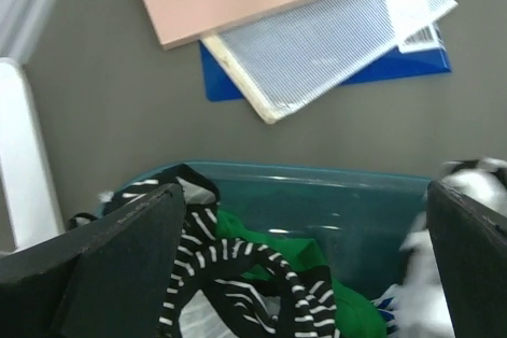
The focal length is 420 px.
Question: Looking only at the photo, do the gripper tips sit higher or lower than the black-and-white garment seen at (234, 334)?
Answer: higher

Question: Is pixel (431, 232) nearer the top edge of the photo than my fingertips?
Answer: no

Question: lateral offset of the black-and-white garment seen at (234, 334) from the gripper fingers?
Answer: left 42 mm

